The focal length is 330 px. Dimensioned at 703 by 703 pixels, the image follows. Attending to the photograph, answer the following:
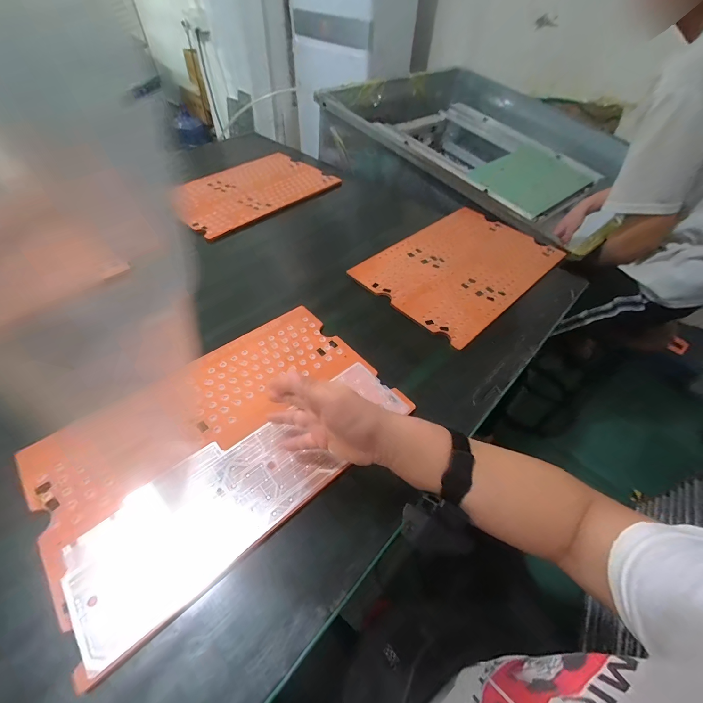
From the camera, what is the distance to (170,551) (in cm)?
35.2

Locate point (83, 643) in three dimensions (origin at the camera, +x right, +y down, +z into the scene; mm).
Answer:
(-243, 265, 300)

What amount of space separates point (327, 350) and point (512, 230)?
551 millimetres

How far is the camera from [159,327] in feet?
1.936

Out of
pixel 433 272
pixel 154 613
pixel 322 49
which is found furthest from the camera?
pixel 322 49

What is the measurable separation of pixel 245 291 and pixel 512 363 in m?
0.470

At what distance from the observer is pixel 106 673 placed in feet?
0.959

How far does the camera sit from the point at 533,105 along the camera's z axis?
1.116 metres

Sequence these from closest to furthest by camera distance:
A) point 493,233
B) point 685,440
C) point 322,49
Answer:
point 493,233 → point 685,440 → point 322,49

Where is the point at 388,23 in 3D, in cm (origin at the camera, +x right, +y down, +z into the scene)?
(13.6, -120.7, 121.6)

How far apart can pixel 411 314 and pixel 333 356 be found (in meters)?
0.174

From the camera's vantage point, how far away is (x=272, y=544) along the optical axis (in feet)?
1.192

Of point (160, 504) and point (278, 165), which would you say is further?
point (278, 165)

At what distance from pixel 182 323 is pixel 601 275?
89.4cm

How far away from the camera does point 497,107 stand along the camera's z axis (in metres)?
1.237

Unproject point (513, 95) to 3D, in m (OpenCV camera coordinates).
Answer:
(0.576, -0.908, 1.172)

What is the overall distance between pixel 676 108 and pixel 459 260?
417 millimetres

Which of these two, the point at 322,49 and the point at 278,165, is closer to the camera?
the point at 278,165

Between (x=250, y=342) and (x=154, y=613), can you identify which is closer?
(x=154, y=613)

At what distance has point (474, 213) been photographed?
820 millimetres

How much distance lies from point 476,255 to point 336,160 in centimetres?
76.8

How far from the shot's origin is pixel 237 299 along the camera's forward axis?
58.7cm

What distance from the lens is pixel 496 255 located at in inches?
27.68
